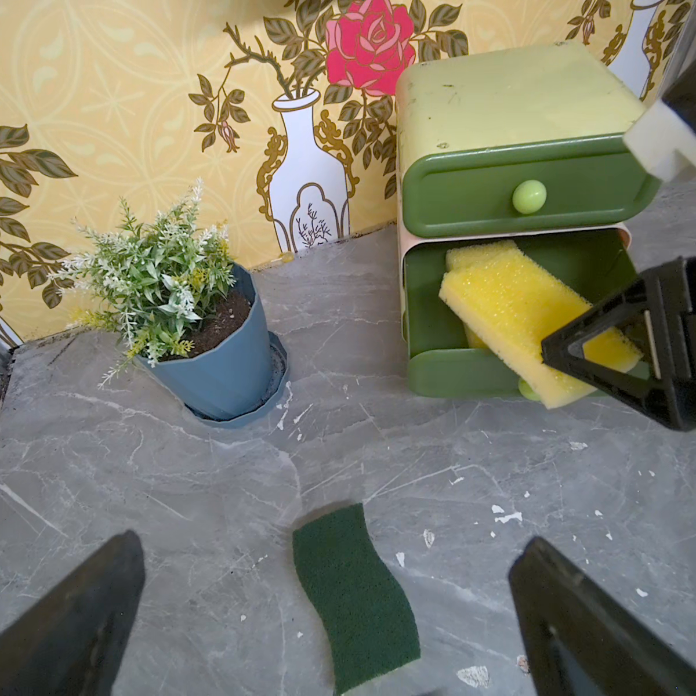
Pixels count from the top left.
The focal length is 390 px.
The TCP must translate sideways to align with the yellow sponge at <504, 296>, by 13.3 cm right.
My fingers reach the pale green knob at <528, 196> once I move 14.1 cm right, 4.9 cm up and 21.4 cm forward.
Measured sideways from the fingers, the position of the green drawer at <458, 187> is 9.7 cm right.
The forward distance from the fingertips along the tool axis to the yellow sponge at <504, 296> is 20.1 cm.
For the fingertips to be even with the green drawer at <458, 187>, the arm must advance 22.8 cm.
